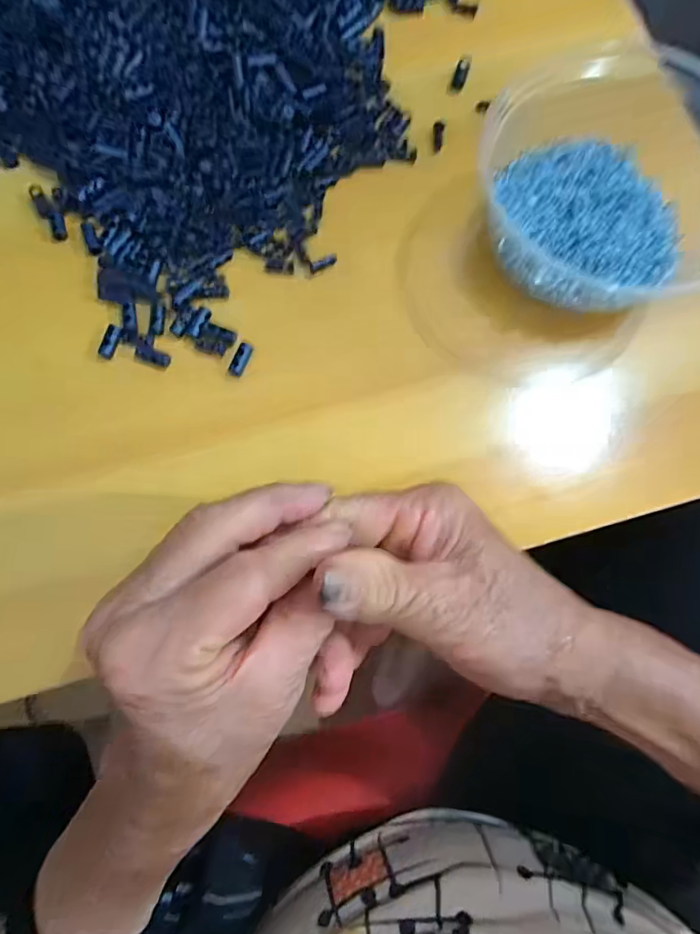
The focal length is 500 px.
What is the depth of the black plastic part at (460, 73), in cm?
31.5
